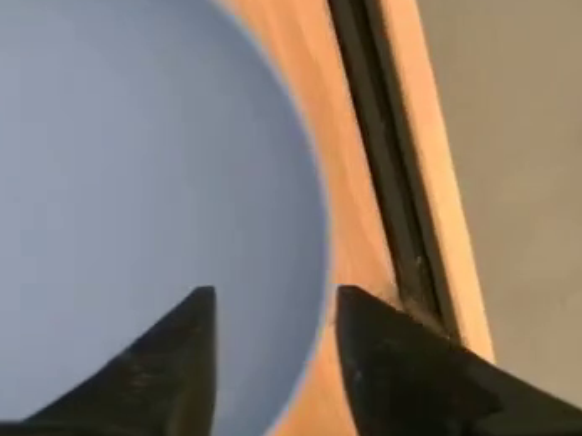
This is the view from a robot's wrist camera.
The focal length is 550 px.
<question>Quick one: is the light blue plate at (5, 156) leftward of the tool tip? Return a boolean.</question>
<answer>true</answer>
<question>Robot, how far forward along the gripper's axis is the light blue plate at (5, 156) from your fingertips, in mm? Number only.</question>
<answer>85</answer>
